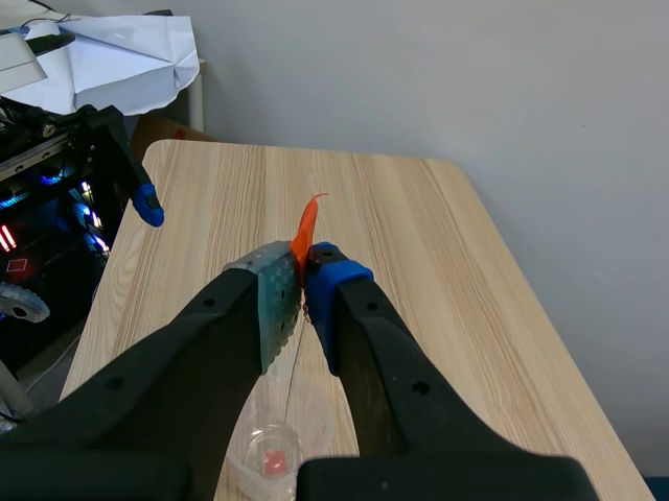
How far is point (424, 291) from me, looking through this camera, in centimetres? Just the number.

56.9

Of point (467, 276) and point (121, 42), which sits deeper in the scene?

point (121, 42)

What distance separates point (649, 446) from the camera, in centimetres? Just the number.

101.1

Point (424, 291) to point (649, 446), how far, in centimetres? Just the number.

90.4

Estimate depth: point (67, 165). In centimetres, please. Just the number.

29.8

